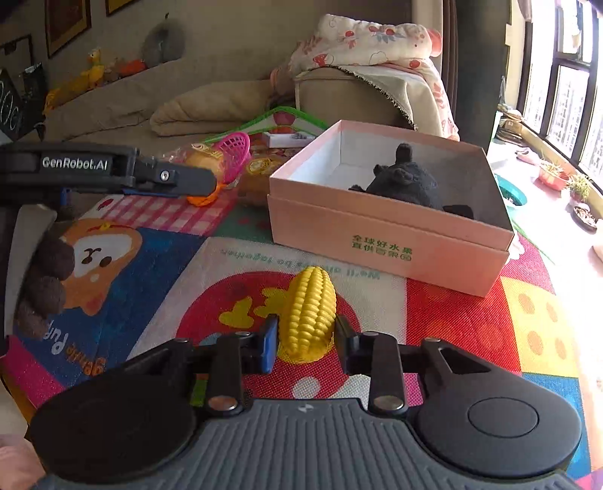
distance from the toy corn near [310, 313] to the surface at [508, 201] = 149 cm
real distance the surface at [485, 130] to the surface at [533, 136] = 225 cm
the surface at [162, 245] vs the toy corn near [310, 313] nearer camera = The toy corn near [310, 313]
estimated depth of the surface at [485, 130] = 84 cm
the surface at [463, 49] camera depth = 63 cm
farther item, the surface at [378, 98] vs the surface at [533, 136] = The surface at [533, 136]
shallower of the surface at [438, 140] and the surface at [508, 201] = The surface at [438, 140]
